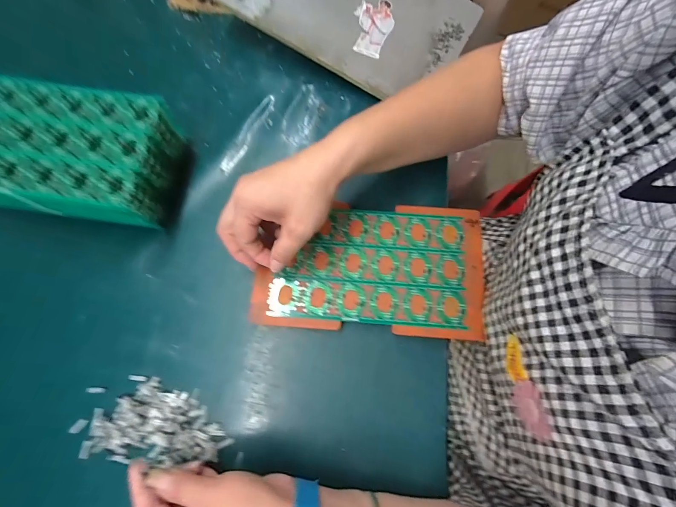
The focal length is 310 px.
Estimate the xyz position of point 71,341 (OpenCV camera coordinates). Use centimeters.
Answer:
(-28.2, 9.3, 33.3)

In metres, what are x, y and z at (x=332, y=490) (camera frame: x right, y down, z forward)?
(-0.004, 0.194, 0.257)

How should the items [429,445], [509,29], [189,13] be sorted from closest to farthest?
[429,445], [189,13], [509,29]

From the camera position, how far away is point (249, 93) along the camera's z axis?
0.42m

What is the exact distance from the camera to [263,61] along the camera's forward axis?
1.376 feet

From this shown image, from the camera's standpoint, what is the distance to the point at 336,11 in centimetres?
40.2

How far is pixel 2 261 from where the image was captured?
370mm

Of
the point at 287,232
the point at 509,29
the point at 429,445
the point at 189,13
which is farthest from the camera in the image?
the point at 509,29

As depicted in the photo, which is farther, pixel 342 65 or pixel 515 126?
pixel 342 65

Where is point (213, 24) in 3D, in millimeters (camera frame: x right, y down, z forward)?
(-173, -317, 436)

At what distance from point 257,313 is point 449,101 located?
278 millimetres

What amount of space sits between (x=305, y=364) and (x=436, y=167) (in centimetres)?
26.0

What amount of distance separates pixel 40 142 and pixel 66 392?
249 millimetres

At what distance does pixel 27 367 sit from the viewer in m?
0.34

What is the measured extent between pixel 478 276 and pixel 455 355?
0.317 ft

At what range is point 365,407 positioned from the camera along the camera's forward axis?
312 mm

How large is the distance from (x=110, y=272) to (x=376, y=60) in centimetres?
40.3

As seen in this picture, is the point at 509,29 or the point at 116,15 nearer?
the point at 116,15

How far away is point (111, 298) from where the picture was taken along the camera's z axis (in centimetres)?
34.0

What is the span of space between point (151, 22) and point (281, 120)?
0.25 metres

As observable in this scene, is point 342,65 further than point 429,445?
Yes

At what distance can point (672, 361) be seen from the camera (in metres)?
0.14

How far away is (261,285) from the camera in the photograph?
1.070 ft
